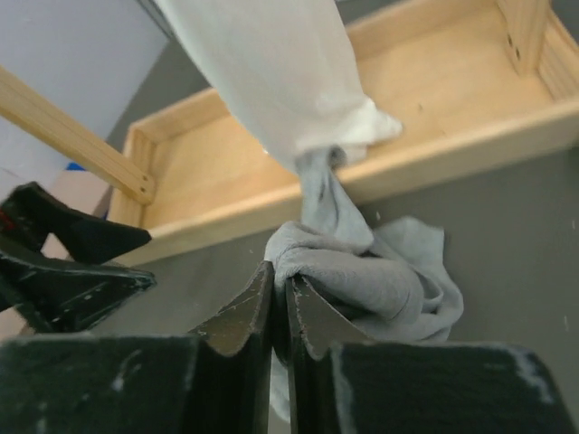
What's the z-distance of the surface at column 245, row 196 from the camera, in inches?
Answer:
18.4
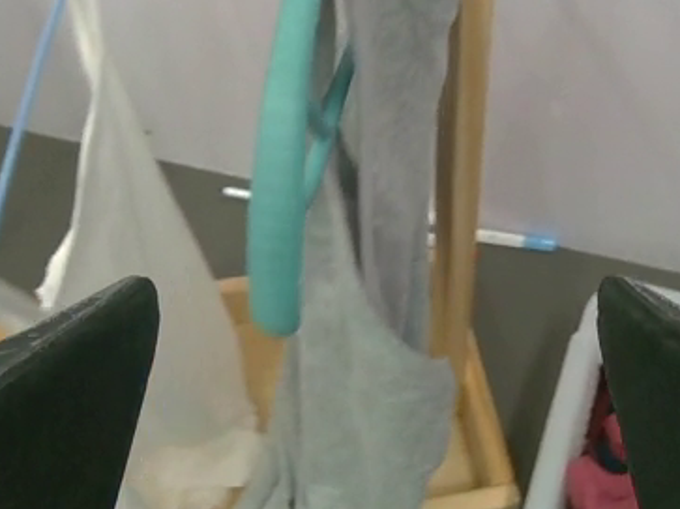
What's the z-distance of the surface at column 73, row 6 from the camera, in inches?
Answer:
16.6
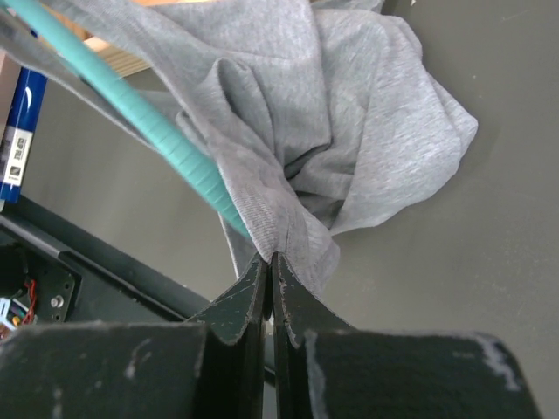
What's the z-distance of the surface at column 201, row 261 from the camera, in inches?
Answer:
13.1
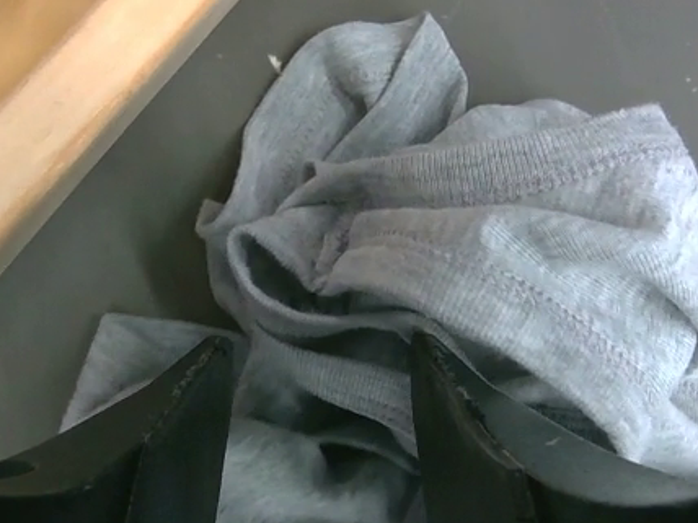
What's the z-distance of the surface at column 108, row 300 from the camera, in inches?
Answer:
6.6
